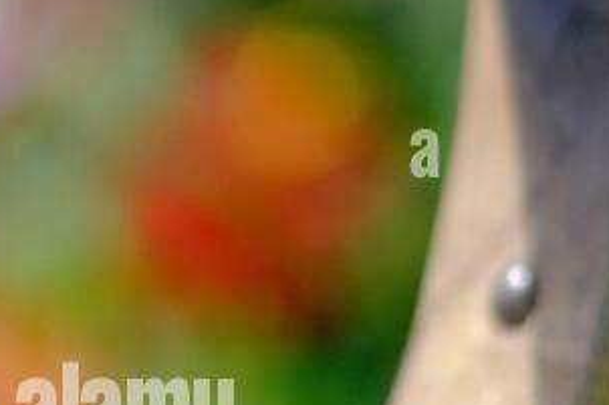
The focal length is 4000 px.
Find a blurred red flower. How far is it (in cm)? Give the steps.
Location: (259, 180)
Edge pixels: (218, 311), (305, 31)
Size in pixels = sqrt((305 - 218)^2 + (311 - 31)^2) = 293 px
Real size: about 7.8 cm
Distance from the camera = focal length * real size / size in pixels = 4000 * 7.8 / 293 = 106.5 cm
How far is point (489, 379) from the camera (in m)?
0.565
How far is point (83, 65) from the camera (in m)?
1.156
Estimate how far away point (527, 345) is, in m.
0.562
